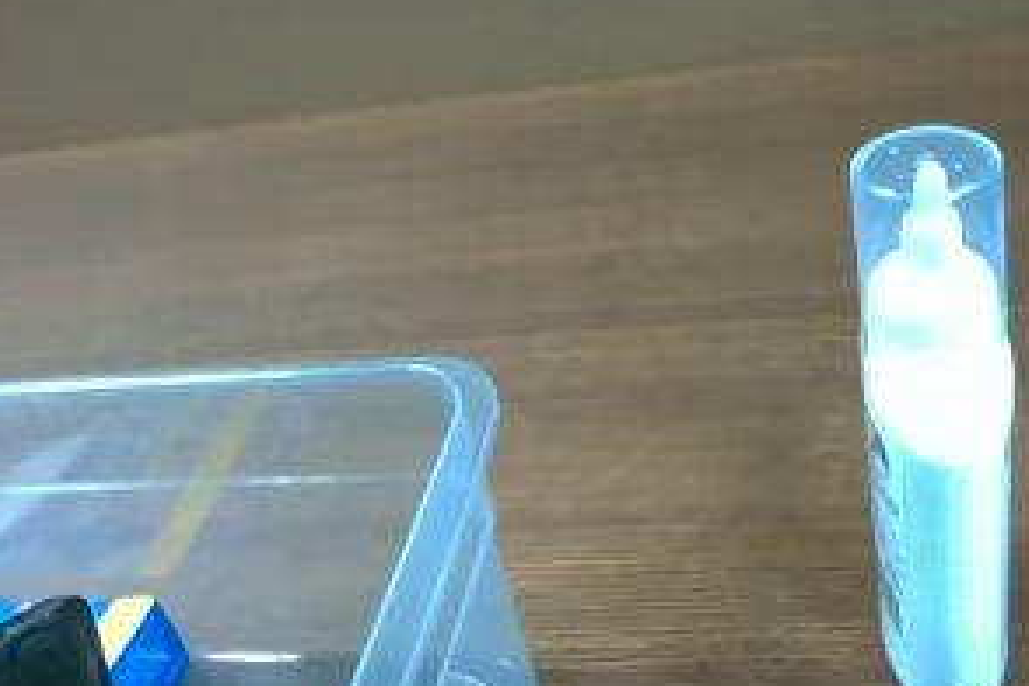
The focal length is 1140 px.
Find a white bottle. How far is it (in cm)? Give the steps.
Pixel: (929, 169)
Edge pixels: (871, 419), (1014, 411)
Size in pixels = √((1014 − 871)² + (419 − 411)²) = 143 px
True size ≈ 2.8 cm
Depth = focal length × true size / size in pixels = 1140 × 2.8 / 143 = 22.3 cm
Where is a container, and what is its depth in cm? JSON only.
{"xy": [260, 495], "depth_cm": 29.5}
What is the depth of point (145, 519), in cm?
30.8
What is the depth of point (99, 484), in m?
0.301
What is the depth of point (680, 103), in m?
0.580
